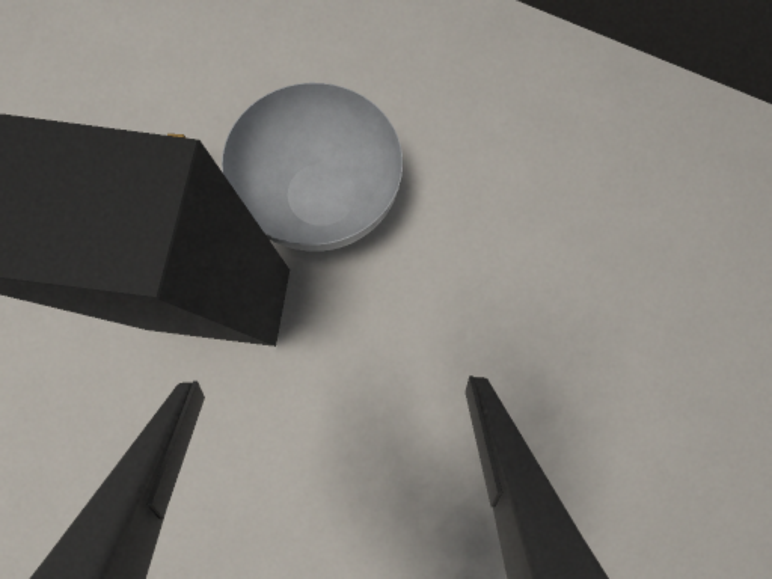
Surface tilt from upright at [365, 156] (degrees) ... 48
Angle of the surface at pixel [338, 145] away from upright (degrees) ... 52
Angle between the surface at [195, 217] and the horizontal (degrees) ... 90
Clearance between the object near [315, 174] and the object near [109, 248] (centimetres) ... 0.7
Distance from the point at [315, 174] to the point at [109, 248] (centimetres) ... 26.5
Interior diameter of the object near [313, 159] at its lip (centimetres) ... 15.0
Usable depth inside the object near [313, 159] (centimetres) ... 6.3
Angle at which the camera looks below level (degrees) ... 77
